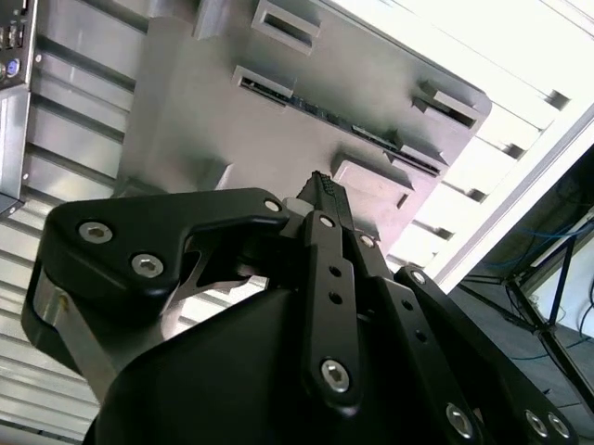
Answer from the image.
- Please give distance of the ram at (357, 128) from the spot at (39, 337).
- 20cm.
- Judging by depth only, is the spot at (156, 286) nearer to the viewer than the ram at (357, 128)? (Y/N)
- Y.
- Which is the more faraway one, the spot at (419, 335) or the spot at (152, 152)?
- The spot at (152, 152).
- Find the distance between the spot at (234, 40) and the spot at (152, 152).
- 10cm.
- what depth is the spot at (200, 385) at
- 6cm.
